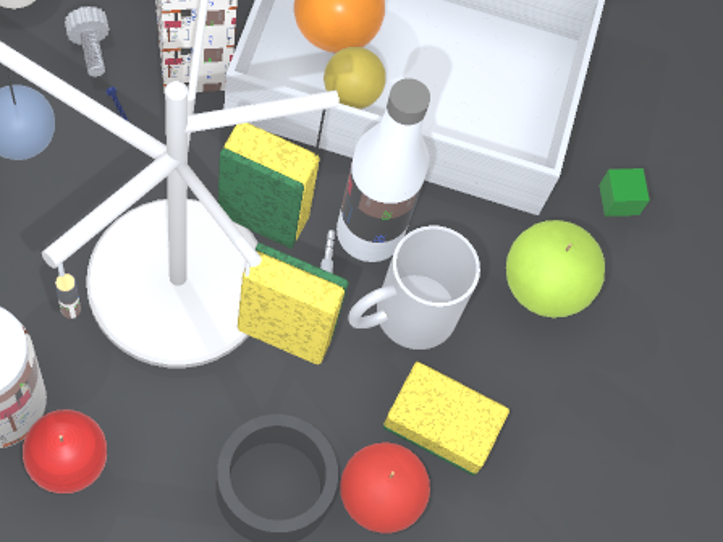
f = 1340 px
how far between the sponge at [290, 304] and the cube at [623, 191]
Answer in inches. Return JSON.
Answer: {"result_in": 16.1}
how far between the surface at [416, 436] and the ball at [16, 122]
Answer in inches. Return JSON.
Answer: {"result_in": 16.0}
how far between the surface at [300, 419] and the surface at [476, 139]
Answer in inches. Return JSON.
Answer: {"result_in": 13.2}
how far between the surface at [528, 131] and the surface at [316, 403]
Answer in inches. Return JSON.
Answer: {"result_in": 13.2}
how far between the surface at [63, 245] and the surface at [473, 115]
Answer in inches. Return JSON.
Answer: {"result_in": 19.5}
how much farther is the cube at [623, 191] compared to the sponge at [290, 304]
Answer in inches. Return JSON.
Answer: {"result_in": 11.1}
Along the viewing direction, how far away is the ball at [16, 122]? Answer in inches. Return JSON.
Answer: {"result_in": 38.6}
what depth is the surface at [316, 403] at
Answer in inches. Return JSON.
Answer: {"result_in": 44.5}
